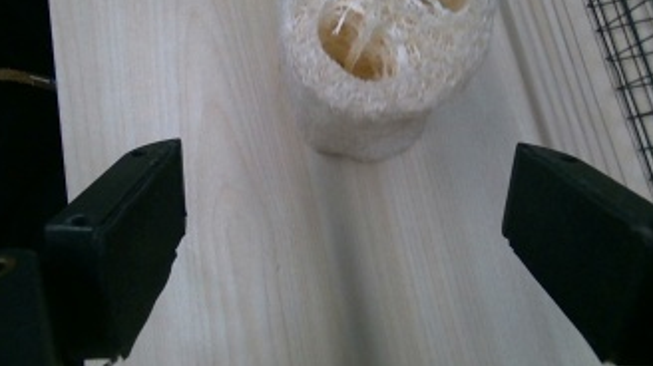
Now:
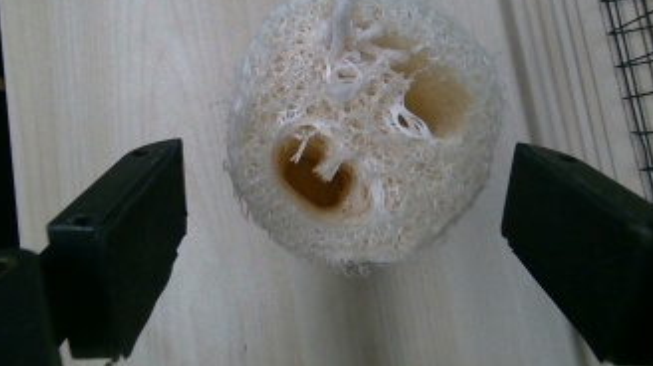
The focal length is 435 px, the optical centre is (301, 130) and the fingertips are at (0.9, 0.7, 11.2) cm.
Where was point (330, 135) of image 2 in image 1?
[362, 11]
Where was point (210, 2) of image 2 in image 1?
out of view
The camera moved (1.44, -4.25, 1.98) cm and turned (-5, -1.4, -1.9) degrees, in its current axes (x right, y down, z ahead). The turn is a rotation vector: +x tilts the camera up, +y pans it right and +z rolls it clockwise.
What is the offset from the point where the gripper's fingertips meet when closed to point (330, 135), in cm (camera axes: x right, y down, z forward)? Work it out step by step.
Same point in image 1: (362, 11)
Lens distortion: small
Without the rotation = (362, 11) rotated by (5, 1.4, 1.9) degrees = (379, -29)
Disparity in y = -29 − 135 = -164 px
Pixels from centre = -29 − 130 = -159 px
Depth = (focal length × move down − pixels from centre × move ahead) / disparity = (435 × (-4.25) − (-159) × 1.98) / (-164) = (-1848.75 − (-314.82)) / (-164) = -1533.93 / (-164) = 9.4 cm
Right of the camera = (x − centre x) × depth / focal length = (330 − 301) × 9.4 / 435 = 0.6 cm
Down from the camera = (y − centre y) × depth / focal length = (135 − 130) × 9.4 / 435 = 0.1 cm
Offset = (right, down, depth) − fingertips = (0.6, 0.1, 9.4) − (0.9, 0.7, 11.2) = (-0.3, -0.6, -1.8) cm
If I closed now, would that point be between the fingertips? maybe
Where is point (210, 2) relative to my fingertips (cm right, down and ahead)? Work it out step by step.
Same point in image 1: out of view, so can't triangulate
Depth ≈ 18.1 cm
Right of the camera = (x − centre x) × depth / focal length = (210 − 301) × 18.1 / 435 = -3.8 cm
Down from the camera = (y − centre y) × depth / focal length = (2 − 130) × 18.1 / 435 = -5.3 cm
Offset = (right, down, depth) − fingertips = (-3.8, -5.3, 18.1) − (0.9, 0.7, 11.2) = (-4.7, -6.0, 6.9) cm
If I closed now, would that point be between the fingertips? no
